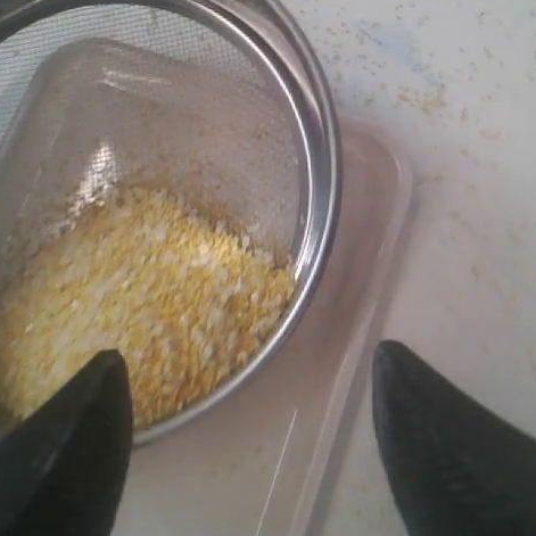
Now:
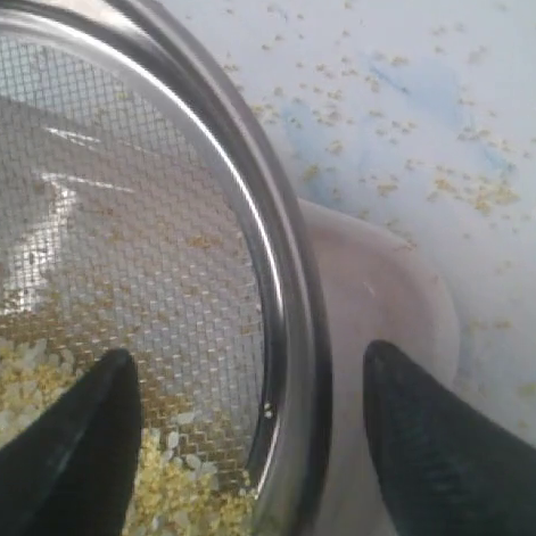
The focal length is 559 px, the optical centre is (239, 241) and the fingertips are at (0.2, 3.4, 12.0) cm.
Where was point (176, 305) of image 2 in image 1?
[243, 172]
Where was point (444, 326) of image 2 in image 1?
[405, 178]
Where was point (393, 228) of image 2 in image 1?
[374, 123]
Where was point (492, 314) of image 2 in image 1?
[432, 173]
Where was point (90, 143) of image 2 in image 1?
[186, 74]
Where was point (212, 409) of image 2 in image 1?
[266, 230]
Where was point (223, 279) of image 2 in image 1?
[273, 157]
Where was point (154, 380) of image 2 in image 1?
[229, 215]
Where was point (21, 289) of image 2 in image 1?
[144, 166]
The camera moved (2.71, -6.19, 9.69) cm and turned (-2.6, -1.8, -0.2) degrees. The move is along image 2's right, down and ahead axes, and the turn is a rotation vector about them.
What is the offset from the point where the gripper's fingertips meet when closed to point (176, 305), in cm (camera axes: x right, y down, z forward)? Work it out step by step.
Same point in image 1: (243, 172)
Lens distortion: small
Corrected for the turn = (243, 172) rotated by (2.6, 1.8, 0.2) degrees = (261, 146)
Parallax in y = 146 - 305 = -159 px
Pixels from centre = 146 - 241 = -95 px
Depth = (focal length × move down - pixels from centre × move ahead) / parallax = (559 × (-6.19) - (-95) × 9.69) / (-159) = (-3460.21 - (-920.55)) / (-159) = -2539.66 / (-159) = 16.0 cm
Right of the camera = (x - centre x) × depth / focal length = (176 - 239) × 16.0 / 559 = -1.8 cm
Down from the camera = (y - centre y) × depth / focal length = (305 - 241) × 16.0 / 559 = 1.8 cm
From the fingertips = (right, down, depth) - fingertips = (-1.8, 1.8, 16.0) - (0.2, 3.4, 12.0) = (-2.0, -1.6, 4.0) cm
Between the fingers? no
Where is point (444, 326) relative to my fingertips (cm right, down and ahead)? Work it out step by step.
Same point in image 1: (405, 178)
Lens distortion: small
Corrected for the turn = (405, 178) rotated by (2.6, 1.8, 0.2) degrees = (426, 152)
Parallax in y = 152 - 326 = -174 px
Pixels from centre = 152 - 241 = -89 px
Depth = (focal length × move down - pixels from centre × move ahead) / parallax = (559 × (-6.19) - (-89) × 9.69) / (-174) = (-3460.21 - (-862.41)) / (-174) = -2597.8 / (-174) = 14.9 cm
Right of the camera = (x - centre x) × depth / focal length = (444 - 239) × 14.9 / 559 = 5.5 cm
Down from the camera = (y - centre y) × depth / focal length = (326 - 241) × 14.9 / 559 = 2.3 cm
From the fingertips = (right, down, depth) - fingertips = (5.5, 2.3, 14.9) - (0.2, 3.4, 12.0) = (5.3, -1.1, 2.9) cm
Between the fingers? no
